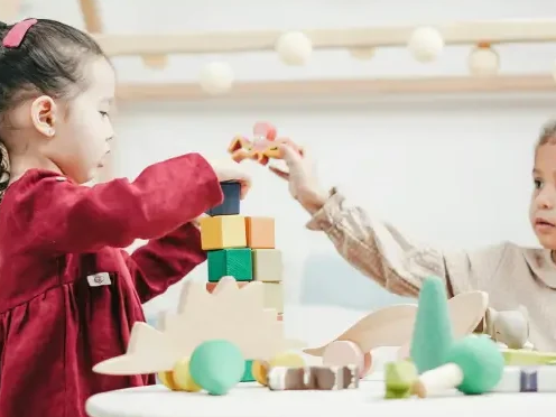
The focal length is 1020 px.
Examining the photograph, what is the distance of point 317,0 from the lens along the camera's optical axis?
2.00 m

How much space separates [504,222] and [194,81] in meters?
0.66

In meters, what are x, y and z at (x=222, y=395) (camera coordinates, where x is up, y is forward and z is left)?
(-0.13, 0.73, 0.04)

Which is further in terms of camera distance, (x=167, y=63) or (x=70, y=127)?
(x=167, y=63)

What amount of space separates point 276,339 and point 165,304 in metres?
1.15

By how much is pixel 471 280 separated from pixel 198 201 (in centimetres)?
68

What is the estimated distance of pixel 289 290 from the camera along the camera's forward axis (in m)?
1.93

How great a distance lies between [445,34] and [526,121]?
46 centimetres

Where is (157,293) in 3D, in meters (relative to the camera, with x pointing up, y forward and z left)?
(-0.09, 1.11, 0.13)

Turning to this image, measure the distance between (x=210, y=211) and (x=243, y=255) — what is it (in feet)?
0.29

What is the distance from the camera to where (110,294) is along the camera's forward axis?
96cm

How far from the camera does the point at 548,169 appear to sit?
142 cm

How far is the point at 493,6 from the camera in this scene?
76.1 inches

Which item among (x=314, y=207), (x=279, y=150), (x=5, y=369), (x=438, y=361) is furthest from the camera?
(x=314, y=207)

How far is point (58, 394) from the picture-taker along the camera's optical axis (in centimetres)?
90

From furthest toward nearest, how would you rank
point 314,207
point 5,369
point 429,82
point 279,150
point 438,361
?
point 429,82
point 314,207
point 279,150
point 5,369
point 438,361

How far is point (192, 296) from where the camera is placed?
2.61ft

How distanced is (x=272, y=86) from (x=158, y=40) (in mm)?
360

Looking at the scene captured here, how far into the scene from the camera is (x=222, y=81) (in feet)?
5.44

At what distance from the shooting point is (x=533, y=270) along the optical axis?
1420 mm

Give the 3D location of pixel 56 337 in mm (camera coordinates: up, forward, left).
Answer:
(-114, 909, 196)

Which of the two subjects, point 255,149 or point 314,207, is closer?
point 255,149

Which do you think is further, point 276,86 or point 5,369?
point 276,86
